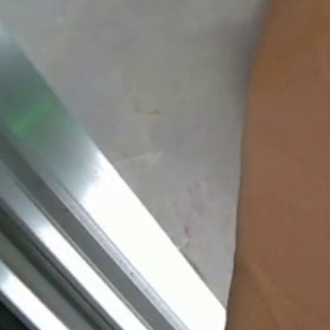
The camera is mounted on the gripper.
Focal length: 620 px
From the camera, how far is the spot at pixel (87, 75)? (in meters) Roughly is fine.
roughly 0.16 meters

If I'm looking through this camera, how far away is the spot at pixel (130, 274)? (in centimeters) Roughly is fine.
roughly 19 centimeters

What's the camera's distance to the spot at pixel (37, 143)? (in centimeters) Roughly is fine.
roughly 17 centimeters

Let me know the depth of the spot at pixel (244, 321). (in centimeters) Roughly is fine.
roughly 10 centimeters

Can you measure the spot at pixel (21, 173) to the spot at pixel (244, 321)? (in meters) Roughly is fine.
roughly 0.09 meters

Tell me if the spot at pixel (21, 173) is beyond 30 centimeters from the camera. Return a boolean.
false

